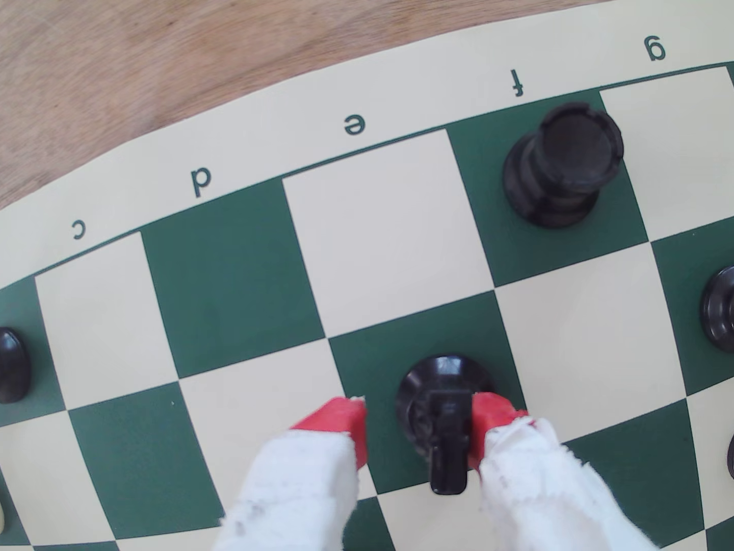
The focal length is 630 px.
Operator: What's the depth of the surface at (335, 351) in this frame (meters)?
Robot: Its depth is about 0.135 m.
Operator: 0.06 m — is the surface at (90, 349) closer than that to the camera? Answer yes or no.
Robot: No
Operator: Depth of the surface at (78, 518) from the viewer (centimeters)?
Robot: Somewhere near 14.3 cm.
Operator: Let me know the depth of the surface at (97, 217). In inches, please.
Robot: Estimated at 5.6 in.
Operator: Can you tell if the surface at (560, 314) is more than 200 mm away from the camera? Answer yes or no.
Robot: No
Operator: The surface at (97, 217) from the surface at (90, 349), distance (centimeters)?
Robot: About 3.3 cm apart.
